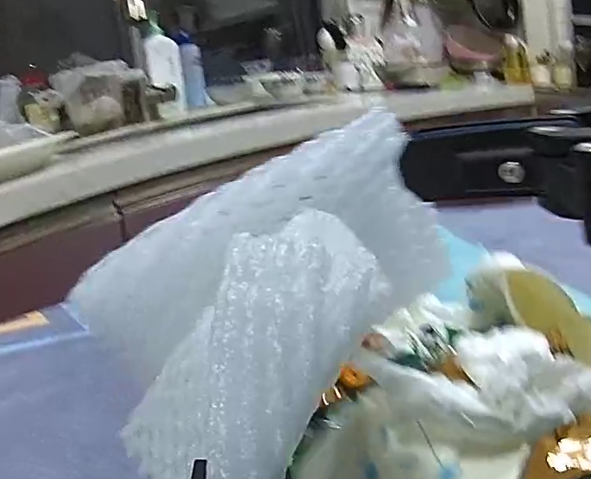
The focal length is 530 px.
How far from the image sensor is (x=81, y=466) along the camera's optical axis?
0.598ft

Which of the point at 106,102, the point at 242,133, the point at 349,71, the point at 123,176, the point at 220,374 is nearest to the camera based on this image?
the point at 220,374

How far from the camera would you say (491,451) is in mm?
150

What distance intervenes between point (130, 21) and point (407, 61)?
0.757 m

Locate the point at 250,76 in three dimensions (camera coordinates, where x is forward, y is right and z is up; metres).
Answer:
(1.405, -0.112, 0.449)

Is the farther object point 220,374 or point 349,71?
point 349,71

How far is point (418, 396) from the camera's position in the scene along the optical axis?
0.523 feet

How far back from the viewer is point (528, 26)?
1.991 m

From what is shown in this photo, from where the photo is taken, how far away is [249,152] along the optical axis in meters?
0.783

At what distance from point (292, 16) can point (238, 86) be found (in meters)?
0.607

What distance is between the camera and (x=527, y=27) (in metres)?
1.996

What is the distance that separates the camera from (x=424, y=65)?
1429 mm

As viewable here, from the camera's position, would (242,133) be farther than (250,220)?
Yes

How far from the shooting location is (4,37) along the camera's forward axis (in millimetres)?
1114

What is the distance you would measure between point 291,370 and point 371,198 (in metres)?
0.059

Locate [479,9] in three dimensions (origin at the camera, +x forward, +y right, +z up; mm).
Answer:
(2024, 785, 999)

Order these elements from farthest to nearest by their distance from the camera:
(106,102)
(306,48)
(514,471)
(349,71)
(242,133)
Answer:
1. (306,48)
2. (349,71)
3. (106,102)
4. (242,133)
5. (514,471)

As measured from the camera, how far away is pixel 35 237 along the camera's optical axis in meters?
0.573

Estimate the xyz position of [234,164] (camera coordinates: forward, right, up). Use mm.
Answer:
(763, -86, 110)

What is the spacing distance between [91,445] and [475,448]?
0.490 feet

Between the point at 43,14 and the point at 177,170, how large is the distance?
84.3 cm

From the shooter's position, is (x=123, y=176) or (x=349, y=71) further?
(x=349, y=71)

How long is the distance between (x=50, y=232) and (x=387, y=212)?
539mm
